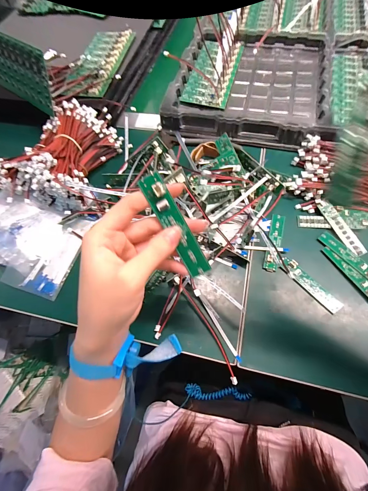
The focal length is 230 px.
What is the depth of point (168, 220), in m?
0.169
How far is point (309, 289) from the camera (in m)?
0.287
